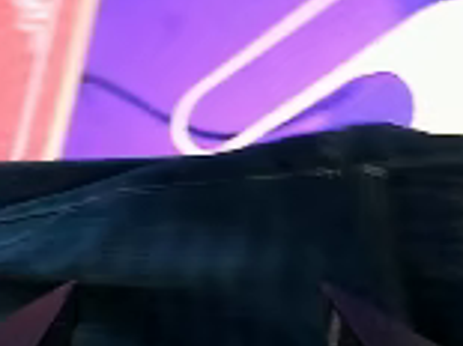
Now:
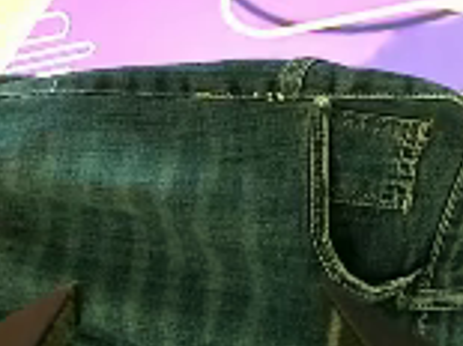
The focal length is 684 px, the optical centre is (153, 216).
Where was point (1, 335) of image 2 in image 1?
on the gripper
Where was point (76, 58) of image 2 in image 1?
hidden
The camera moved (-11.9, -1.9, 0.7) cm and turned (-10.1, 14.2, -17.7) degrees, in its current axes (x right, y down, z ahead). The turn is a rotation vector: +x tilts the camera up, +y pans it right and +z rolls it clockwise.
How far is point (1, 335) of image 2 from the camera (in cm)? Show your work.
Same point in image 1: it moves with the camera, so can't triangulate
Estimated depth: about 13.8 cm
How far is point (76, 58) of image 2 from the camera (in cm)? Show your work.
Same point in image 1: hidden, so can't triangulate
Estimated depth: about 45.8 cm
